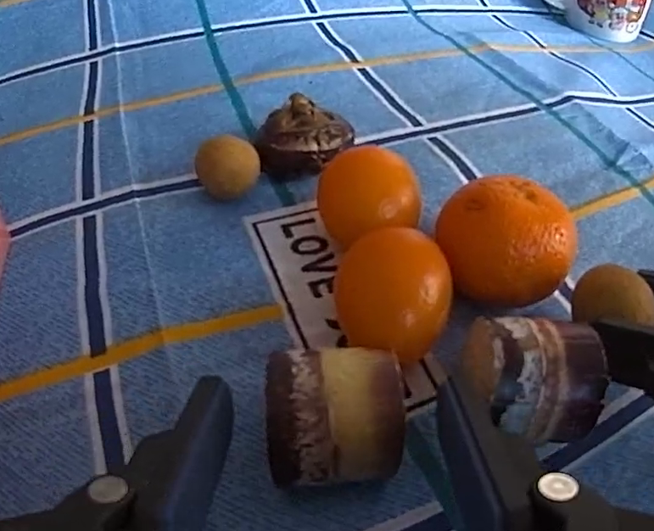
The scene depth at the spot at (595, 99) is 27.4 cm.
The scene depth at the spot at (648, 518) is 6.5 cm.
The scene depth at the spot at (616, 276) is 13.6 cm.
The scene depth at the spot at (371, 311) is 13.6 cm.
The scene depth at the spot at (653, 370) is 10.9 cm.
The scene depth at the spot at (506, 506) is 7.1 cm.
Looking through the camera, the spot at (585, 13) is about 37.4 cm away.
Measured point to point, the spot at (616, 276) and the spot at (648, 518) are 8.6 cm apart.
